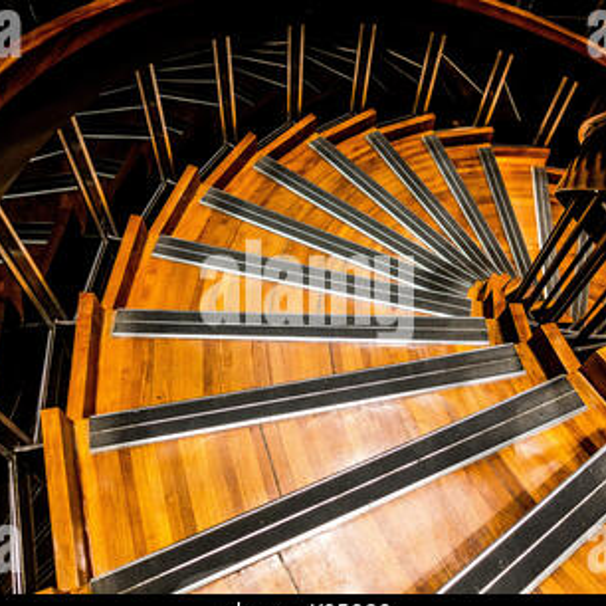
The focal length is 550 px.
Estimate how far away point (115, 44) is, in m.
1.259
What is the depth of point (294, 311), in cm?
149.5
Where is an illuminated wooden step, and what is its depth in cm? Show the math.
Location: (341, 494)
Edge pixels: (100, 593), (575, 395)
Span in the image = sqrt((575 - 100)^2 + (593 - 395)^2) = 515 px
Real span: about 95.0 cm
Depth = focal length * real span / span in the image = 550 * 95.0 / 515 = 101.5 cm
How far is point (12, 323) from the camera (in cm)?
151.9
